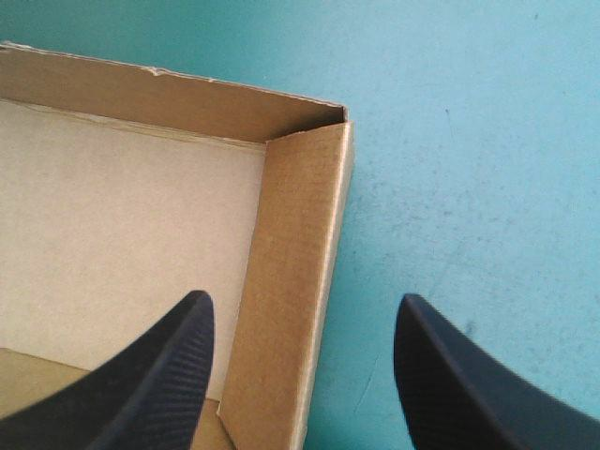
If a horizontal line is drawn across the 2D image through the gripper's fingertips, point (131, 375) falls below it.
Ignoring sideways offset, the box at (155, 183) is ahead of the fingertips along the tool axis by 8 inches.
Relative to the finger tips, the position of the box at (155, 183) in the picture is higher.
